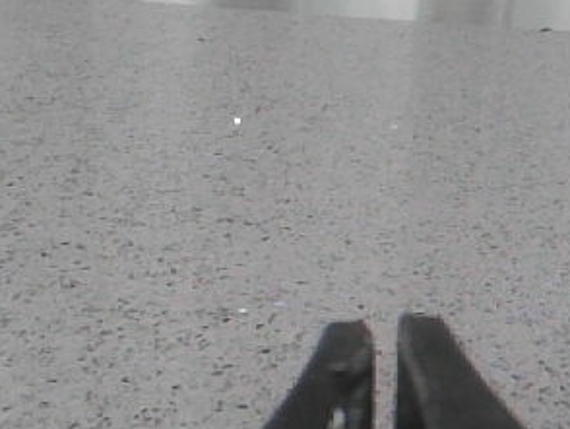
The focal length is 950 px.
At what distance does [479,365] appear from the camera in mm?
277

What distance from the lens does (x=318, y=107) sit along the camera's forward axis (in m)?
0.48

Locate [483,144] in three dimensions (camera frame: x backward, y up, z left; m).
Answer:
(-0.438, 0.032, -0.093)

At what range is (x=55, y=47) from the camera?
0.55m

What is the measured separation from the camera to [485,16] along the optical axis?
0.67 m

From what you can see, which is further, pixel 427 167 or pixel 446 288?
pixel 427 167

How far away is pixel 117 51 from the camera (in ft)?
1.79

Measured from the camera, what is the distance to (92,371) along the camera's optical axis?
27.1cm

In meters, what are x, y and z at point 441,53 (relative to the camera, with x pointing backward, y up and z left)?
(-0.579, 0.099, -0.096)

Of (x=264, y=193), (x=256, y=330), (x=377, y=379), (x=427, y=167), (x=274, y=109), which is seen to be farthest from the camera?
(x=274, y=109)

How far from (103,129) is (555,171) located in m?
0.20

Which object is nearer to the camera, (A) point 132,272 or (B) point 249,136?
(A) point 132,272

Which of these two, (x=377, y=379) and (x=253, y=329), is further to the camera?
(x=253, y=329)

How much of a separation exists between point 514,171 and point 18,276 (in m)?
0.21

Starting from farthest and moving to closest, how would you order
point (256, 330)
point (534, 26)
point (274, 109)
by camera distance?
point (534, 26) → point (274, 109) → point (256, 330)

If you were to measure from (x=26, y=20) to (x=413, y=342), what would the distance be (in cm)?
53.4

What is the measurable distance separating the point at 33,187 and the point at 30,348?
112 mm

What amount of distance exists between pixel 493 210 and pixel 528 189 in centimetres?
3.0

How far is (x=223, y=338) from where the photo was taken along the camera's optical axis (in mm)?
287

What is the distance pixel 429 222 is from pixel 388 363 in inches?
10.34

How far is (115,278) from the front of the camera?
1.040 feet

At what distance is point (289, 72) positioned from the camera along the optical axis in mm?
528

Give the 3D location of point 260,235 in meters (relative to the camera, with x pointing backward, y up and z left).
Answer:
(-0.347, -0.008, 0.009)
